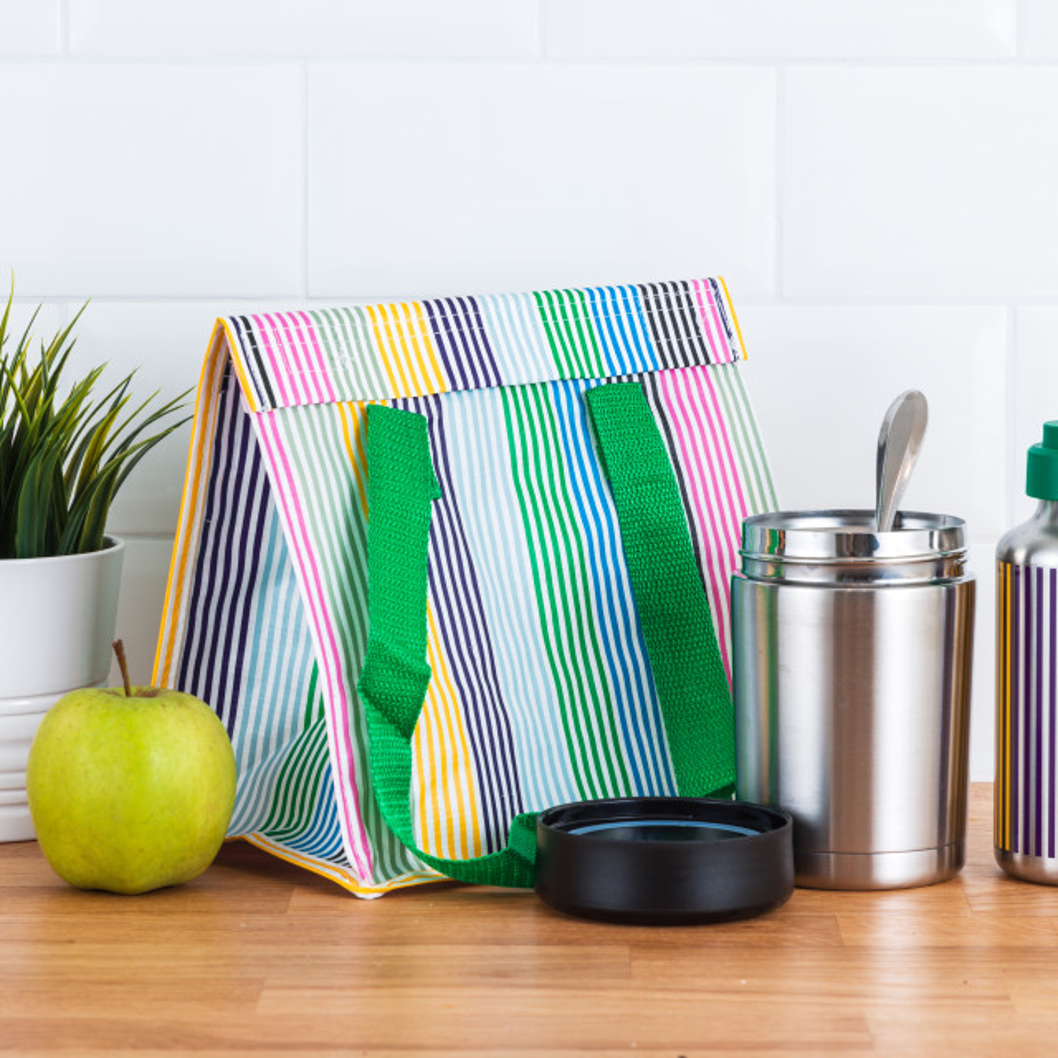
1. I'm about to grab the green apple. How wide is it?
It's about 0.082m across.
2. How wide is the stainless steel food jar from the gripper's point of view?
About 0.087m, judging by the image.
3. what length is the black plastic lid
Roughly 0.091m.
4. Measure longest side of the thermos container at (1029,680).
Around 0.170m long.
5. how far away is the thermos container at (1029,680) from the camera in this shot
That's 0.876m.
